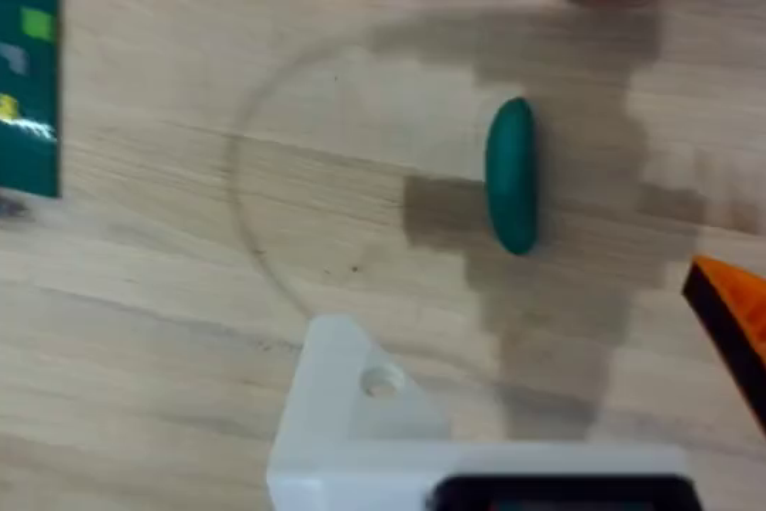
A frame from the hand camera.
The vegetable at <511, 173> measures 3.2 cm across.
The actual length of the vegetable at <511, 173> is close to 8.9 cm.
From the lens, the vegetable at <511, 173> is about 30.1 cm away.
